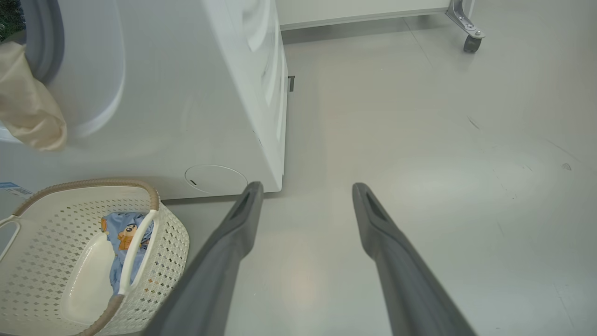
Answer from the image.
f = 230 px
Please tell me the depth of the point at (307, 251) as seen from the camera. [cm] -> Looking through the camera, the point at (307, 251) is about 39.4 cm away.
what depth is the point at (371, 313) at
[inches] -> The distance between the lens and the point at (371, 313) is 13.0 in.
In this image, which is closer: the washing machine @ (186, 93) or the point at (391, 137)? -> Of the washing machine @ (186, 93) and the point at (391, 137), the camera is closer to the washing machine @ (186, 93).
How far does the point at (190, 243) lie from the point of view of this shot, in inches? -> The point at (190, 243) is at a depth of 16.9 in.
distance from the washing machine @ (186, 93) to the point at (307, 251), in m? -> The actual distance between the washing machine @ (186, 93) and the point at (307, 251) is close to 0.300 m.
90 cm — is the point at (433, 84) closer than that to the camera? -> yes
